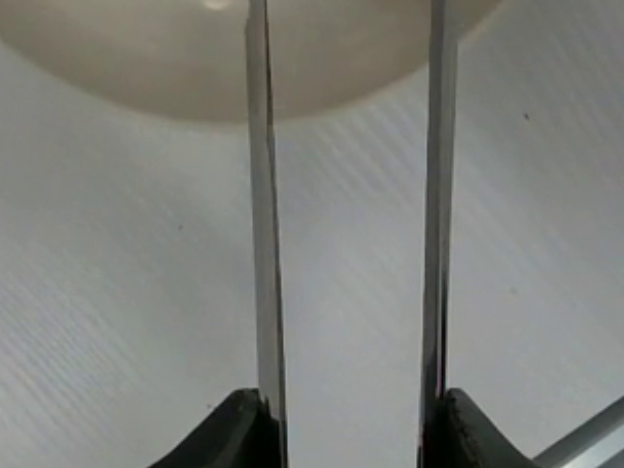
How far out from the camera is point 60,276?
26.7 centimetres

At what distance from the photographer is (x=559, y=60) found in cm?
25.2

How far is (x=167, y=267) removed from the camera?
0.267 meters

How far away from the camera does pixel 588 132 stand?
25.7 centimetres

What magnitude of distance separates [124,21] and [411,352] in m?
0.140

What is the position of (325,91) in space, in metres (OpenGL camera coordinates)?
(0.004, 0.041, -0.240)

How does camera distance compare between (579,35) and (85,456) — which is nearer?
(579,35)

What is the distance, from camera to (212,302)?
10.63 inches

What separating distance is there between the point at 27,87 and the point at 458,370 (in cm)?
16.8

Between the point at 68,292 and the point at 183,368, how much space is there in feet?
0.150

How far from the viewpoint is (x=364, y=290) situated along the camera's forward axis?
27.0 centimetres

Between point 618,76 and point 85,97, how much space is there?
166 mm

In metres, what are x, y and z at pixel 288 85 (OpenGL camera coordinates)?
(-0.007, 0.044, -0.243)

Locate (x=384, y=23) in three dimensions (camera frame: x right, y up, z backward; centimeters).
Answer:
(2.2, 6.1, -24.1)

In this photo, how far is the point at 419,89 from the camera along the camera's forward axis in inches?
9.97

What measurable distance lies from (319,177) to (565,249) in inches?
3.38

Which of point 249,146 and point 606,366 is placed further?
point 606,366

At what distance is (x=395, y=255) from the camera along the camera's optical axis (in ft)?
0.875

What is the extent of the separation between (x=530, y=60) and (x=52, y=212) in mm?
159

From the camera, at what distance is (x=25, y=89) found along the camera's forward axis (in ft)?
0.829

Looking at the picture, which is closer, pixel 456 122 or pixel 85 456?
pixel 456 122
